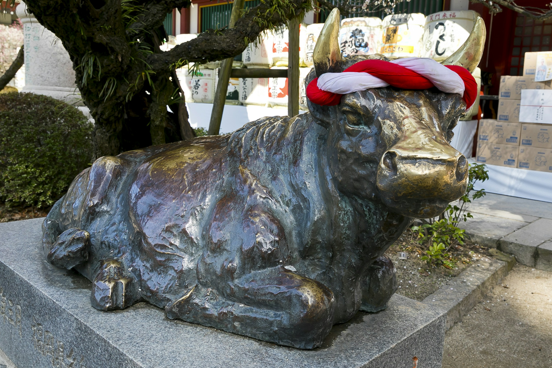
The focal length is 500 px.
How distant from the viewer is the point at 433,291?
165 inches

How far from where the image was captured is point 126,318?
5.81 feet

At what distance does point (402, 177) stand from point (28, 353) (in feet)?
5.95

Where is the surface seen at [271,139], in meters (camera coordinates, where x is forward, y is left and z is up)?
(1.75, 0.01, 0.16)

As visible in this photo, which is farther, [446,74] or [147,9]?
[147,9]

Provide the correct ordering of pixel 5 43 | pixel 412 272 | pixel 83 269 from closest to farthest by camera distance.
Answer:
pixel 83 269 < pixel 412 272 < pixel 5 43

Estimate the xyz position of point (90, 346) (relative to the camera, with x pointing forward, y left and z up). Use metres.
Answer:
(1.71, 0.64, -0.56)

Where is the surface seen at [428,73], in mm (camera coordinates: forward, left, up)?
(1384, -423, 307)

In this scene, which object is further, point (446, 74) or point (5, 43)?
point (5, 43)

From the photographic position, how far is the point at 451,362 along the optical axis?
338cm

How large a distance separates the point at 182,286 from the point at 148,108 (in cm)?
200

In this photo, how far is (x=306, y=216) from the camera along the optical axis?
1614mm

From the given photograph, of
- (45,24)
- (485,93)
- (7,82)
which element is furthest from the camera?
(485,93)

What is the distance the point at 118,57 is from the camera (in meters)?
2.94

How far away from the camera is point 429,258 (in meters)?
4.70

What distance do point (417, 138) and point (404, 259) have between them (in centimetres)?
373

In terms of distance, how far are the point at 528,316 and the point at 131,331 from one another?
3.54 meters

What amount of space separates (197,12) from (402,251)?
9702mm

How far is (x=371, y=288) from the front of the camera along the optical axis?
185 cm

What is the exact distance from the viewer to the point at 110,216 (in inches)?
81.0

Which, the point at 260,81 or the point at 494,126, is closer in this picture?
the point at 494,126

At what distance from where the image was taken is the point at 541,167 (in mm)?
7514

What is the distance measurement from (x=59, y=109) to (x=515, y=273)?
4.95 metres
